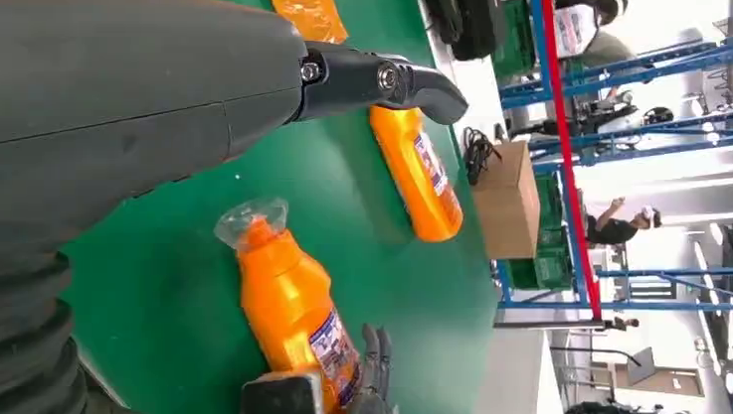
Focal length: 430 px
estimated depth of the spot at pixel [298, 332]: 0.339 m
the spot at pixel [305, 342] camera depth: 0.341 m
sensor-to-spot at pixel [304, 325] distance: 0.341 m
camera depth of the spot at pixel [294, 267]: 0.342 m
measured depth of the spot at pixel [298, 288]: 0.340 m
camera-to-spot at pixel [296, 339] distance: 0.338 m
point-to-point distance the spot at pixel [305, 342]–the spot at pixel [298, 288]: 0.044 m
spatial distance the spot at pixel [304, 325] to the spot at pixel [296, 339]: 0.012 m
